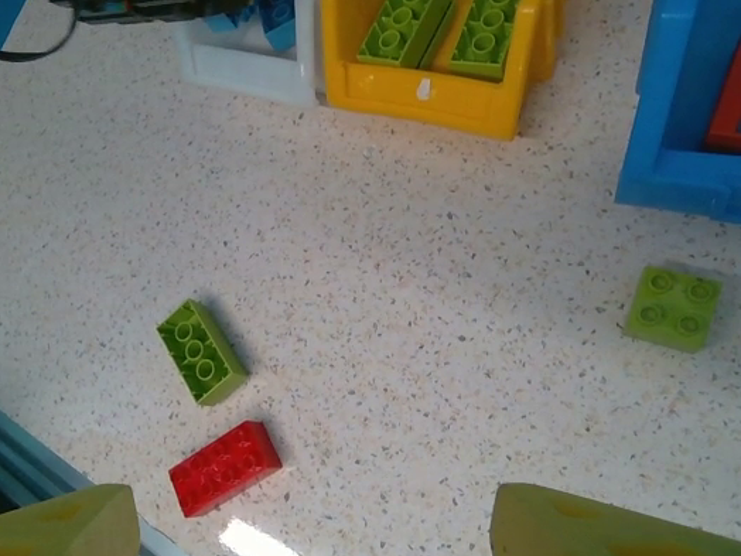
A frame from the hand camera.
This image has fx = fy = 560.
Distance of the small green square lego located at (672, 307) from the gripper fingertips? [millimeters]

234

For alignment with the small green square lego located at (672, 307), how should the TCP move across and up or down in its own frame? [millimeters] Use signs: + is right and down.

[167, 40]

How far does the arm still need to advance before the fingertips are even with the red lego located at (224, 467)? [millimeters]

183

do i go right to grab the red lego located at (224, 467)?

No.

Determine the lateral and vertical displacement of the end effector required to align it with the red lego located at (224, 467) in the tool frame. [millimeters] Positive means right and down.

[-50, 158]

